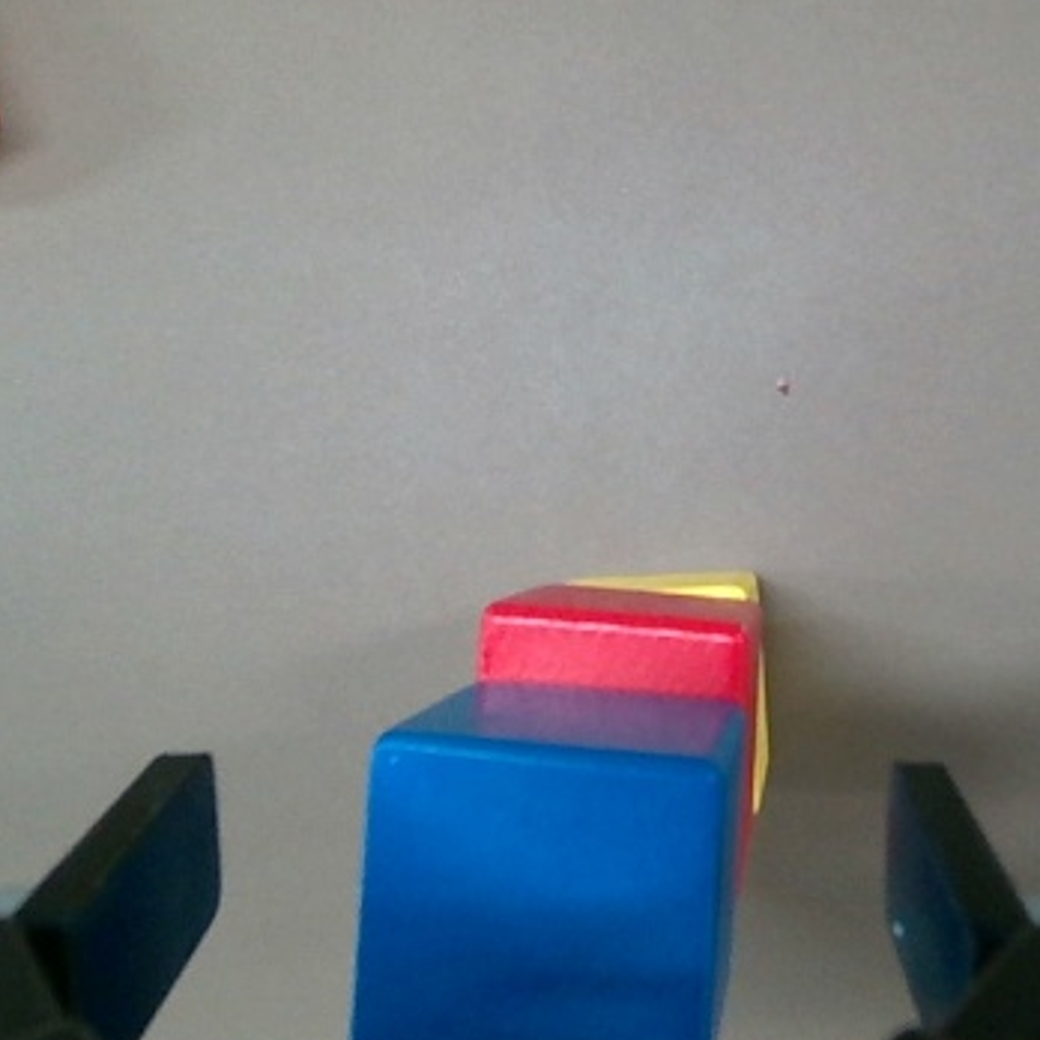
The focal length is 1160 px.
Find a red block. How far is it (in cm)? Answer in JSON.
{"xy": [605, 638], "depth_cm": 20.7}
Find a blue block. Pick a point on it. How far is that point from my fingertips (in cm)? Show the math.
Where the fingertips would meet: at (565, 793), depth ≈ 16.4 cm
Blue block: at (551, 859), depth ≈ 15.1 cm
Forward = object depth - fingertip depth = 15.1 - 16.4 = -1.3 cm
Right of the fingertips ≈ -0.1 cm
Down from the fingertips ≈ 0.4 cm
Straight-line distance = √(forward² + right² + down²) = √((-1.3)² + (-0.1)² + 0.4²) = 1.4 cm
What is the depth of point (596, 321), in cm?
31.4
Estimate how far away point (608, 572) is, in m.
0.306
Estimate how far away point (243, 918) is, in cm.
31.1
